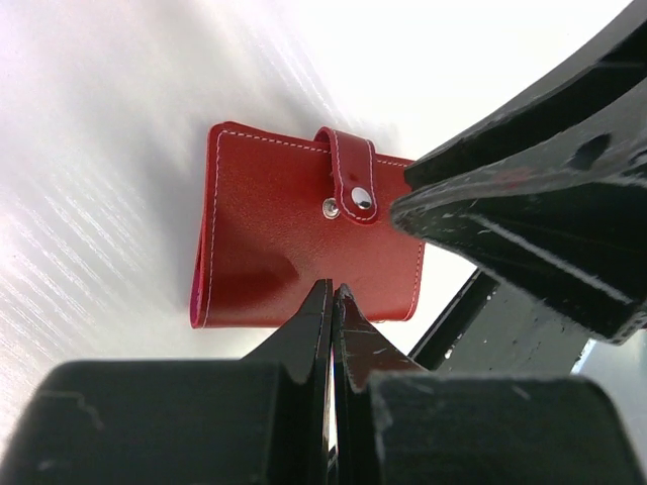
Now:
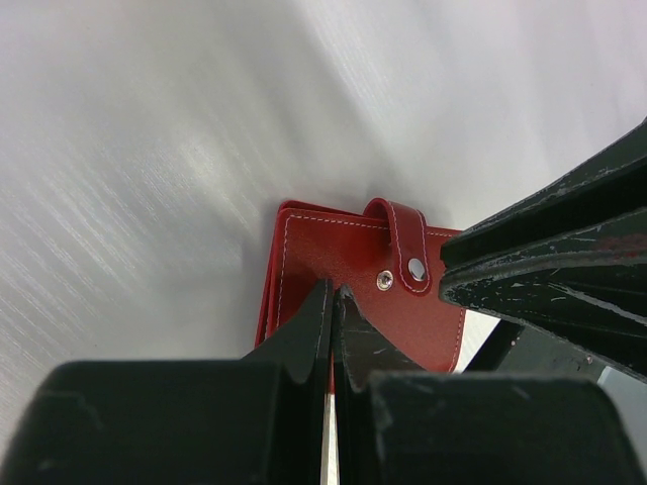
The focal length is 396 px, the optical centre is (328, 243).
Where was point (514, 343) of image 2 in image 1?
[489, 297]
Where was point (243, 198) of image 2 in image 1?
[177, 117]
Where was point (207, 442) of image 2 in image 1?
on the gripper
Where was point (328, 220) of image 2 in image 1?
[266, 140]
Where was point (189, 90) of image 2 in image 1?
out of view
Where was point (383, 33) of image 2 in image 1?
out of view
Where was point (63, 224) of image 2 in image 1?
out of view
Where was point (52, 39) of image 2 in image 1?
out of view
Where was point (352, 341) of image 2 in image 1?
on the gripper
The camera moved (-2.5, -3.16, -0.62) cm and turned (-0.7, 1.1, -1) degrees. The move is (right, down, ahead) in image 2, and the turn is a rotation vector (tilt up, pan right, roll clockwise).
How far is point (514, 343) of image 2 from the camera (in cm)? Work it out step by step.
Same point in image 1: (489, 297)
Lens distortion: small
Without the rotation = (489, 297) rotated by (0.7, -1.1, 1) degrees = (479, 294)
Disparity in y = 294 - 343 = -49 px
Pixels from centre = 294 - 243 = 51 px
Depth = (focal length * move down - pixels from centre * move ahead) / disparity = (396 * (-3.16) - 51 * (-0.62)) / (-49) = (-1251.36 - (-31.62)) / (-49) = -1219.74 / (-49) = 24.9 cm
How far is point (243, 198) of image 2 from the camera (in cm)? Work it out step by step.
Same point in image 1: (177, 117)
Lens distortion: small
Without the rotation = (177, 117) rotated by (0.7, -1.1, 1) degrees = (170, 108)
Disparity in y = 108 - 198 = -90 px
Pixels from centre = 108 - 243 = -135 px
Depth = (focal length * move down - pixels from centre * move ahead) / disparity = (396 * (-3.16) - (-135) * (-0.62)) / (-90) = (-1251.36 - 83.7) / (-90) = -1335.06 / (-90) = 14.8 cm
